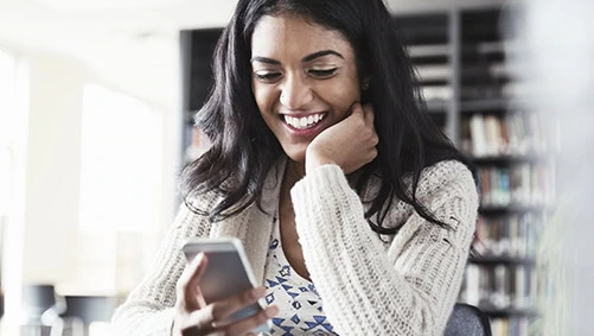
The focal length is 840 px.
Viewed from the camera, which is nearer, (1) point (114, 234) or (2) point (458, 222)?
(2) point (458, 222)

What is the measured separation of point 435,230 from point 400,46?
1.21 feet

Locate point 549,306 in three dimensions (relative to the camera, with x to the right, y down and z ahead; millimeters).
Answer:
(847, 465, 2826)

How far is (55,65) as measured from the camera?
7.41 m

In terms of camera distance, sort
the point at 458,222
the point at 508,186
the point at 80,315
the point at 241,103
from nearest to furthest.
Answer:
the point at 458,222 → the point at 241,103 → the point at 508,186 → the point at 80,315

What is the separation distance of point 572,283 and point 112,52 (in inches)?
279

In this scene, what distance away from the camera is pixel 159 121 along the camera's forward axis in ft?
31.1

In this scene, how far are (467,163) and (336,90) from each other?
25 centimetres

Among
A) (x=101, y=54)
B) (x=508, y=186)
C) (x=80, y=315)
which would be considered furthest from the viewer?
(x=101, y=54)

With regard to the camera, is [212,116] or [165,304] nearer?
[165,304]

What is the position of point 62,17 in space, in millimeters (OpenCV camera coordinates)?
(-1760, -1129, 6296)

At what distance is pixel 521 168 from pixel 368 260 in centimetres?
399

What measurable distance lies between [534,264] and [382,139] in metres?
3.61

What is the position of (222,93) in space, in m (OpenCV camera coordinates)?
(-0.13, -0.13, 1.47)

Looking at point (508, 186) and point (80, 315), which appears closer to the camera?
point (508, 186)

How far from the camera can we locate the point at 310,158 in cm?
121

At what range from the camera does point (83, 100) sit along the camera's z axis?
787cm

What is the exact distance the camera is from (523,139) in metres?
4.85

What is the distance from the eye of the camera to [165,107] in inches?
373

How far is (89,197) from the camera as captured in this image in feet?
26.3

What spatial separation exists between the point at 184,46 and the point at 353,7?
435cm

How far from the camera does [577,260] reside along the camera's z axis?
49 centimetres

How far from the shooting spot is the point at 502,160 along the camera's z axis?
4.94 m
